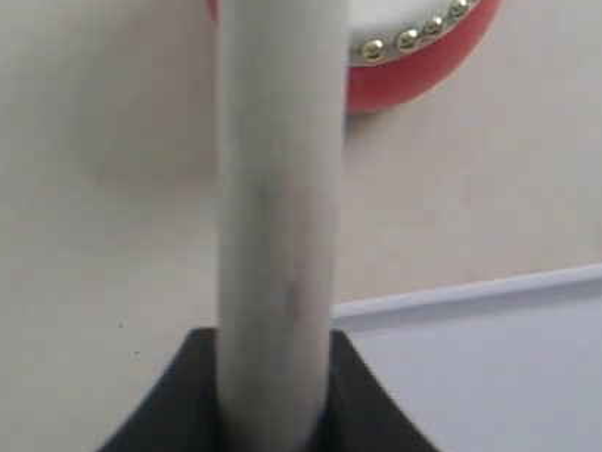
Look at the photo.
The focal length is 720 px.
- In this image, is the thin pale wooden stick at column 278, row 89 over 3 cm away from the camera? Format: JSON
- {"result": true}
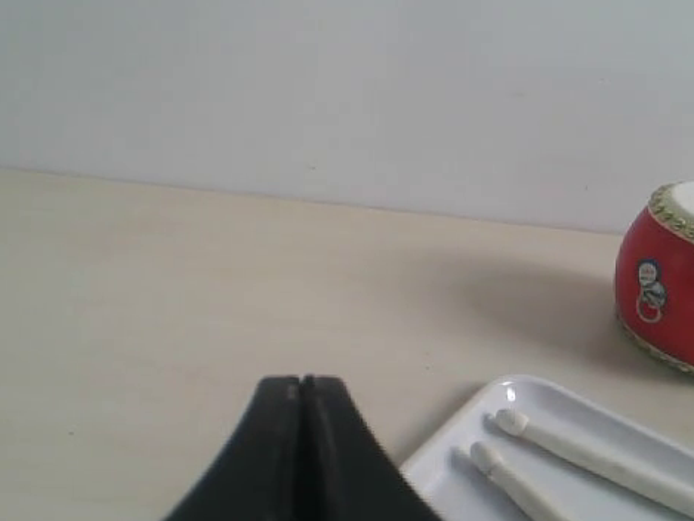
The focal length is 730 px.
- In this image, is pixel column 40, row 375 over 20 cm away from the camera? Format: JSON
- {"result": true}
